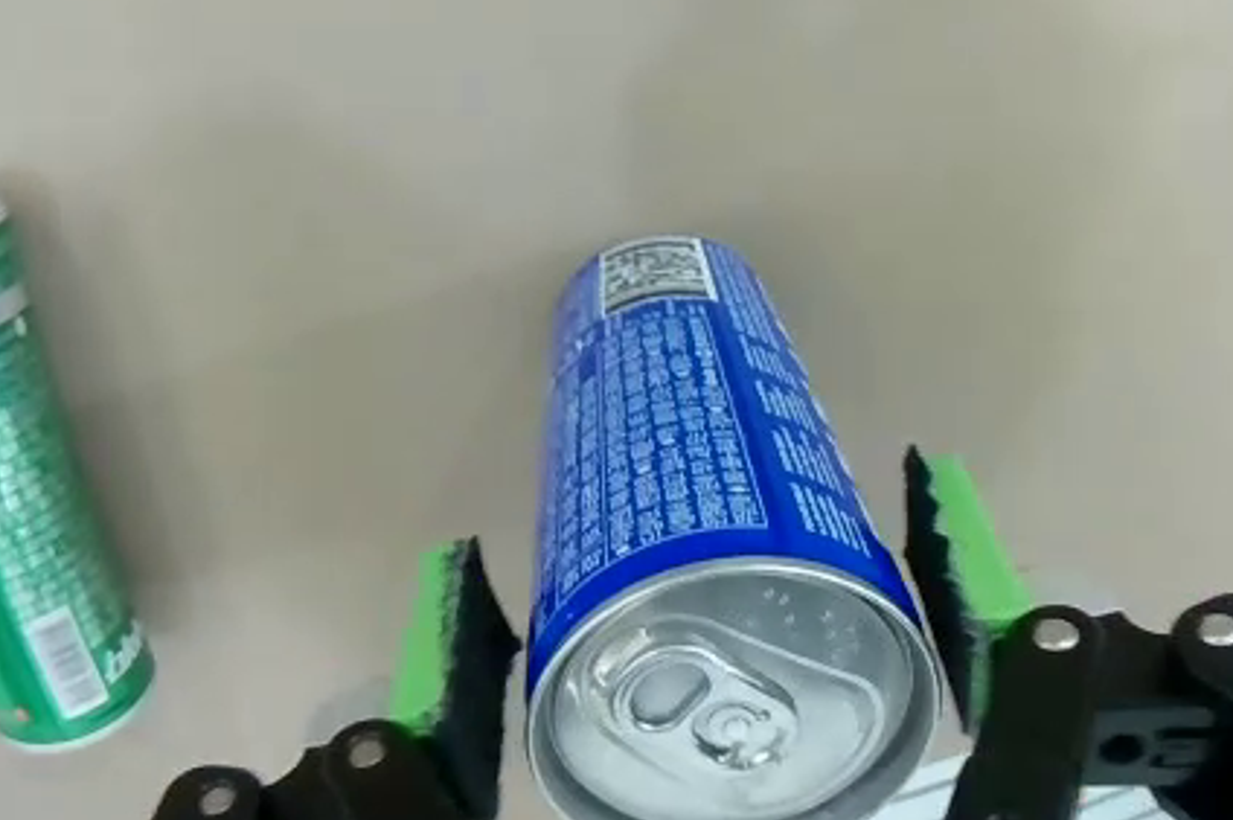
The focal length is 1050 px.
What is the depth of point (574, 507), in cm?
13.3
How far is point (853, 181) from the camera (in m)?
0.230
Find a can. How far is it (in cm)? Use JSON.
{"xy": [728, 661], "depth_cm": 11.0}
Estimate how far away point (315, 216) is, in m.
0.228
